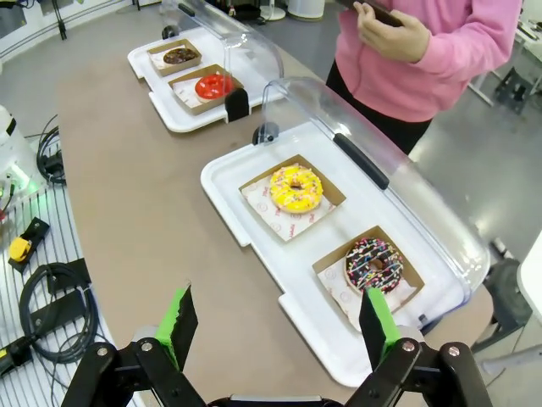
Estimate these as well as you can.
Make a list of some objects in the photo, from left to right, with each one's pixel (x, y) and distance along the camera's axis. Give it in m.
- yellow emergency stop button: [19, 248], 0.569 m
- brown cardboard tray: [166, 71], 0.728 m
- white tray: [174, 117], 0.649 m
- red donut: [212, 86], 0.673 m
- brown cardboard tray: [213, 69], 0.728 m
- clear plastic cover: [248, 55], 0.580 m
- brown cardboard tray: [287, 226], 0.518 m
- clear plastic cover: [289, 103], 0.514 m
- yellow donut: [294, 188], 0.551 m
- white tray: [338, 346], 0.408 m
- chocolate donut with sprinkles: [371, 262], 0.455 m
- brown cardboard tray: [410, 275], 0.452 m

